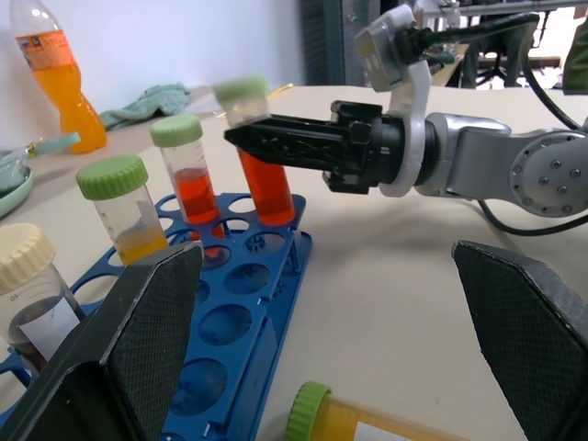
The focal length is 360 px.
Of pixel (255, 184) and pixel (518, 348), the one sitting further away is pixel (255, 184).
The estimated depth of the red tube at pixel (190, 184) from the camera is 26 centimetres.
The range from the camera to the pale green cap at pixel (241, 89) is 22 centimetres.
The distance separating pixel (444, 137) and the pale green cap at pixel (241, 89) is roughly 14 centimetres.
